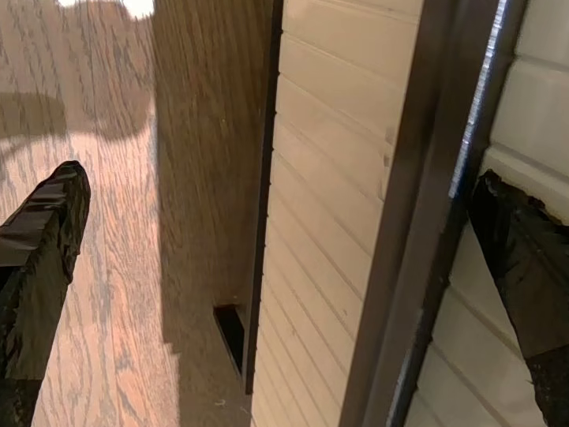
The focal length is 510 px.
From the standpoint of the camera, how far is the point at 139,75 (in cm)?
35.4

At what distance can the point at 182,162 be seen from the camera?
0.396 meters

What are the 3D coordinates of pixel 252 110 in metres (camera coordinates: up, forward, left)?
(0.080, 0.398, 0.026)

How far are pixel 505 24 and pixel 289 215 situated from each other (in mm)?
164

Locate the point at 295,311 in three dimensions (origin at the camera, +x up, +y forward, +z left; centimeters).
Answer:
(-5.3, 27.6, -0.5)

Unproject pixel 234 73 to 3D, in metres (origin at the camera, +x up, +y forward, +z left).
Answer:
(0.104, 0.378, 0.038)

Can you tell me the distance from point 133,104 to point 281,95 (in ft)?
0.476

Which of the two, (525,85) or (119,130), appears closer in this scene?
(525,85)

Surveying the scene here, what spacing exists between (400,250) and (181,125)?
0.263m

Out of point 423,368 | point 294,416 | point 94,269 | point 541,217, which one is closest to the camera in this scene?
point 541,217

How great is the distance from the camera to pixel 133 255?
0.419 metres

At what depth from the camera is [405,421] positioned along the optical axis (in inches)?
6.95

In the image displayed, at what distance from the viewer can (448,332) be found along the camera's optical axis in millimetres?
151

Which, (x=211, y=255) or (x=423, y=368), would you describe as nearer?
(x=423, y=368)

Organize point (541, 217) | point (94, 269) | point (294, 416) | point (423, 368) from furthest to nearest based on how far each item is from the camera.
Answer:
point (94, 269)
point (294, 416)
point (423, 368)
point (541, 217)

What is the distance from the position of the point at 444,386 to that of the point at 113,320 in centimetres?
35.4

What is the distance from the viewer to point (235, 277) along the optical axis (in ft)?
1.542

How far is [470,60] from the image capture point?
12.7 centimetres

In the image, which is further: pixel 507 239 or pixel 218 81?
pixel 218 81

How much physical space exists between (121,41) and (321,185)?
199 millimetres

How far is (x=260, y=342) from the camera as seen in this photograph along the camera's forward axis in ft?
1.132

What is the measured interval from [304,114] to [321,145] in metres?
0.023

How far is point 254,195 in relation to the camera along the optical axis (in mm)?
434
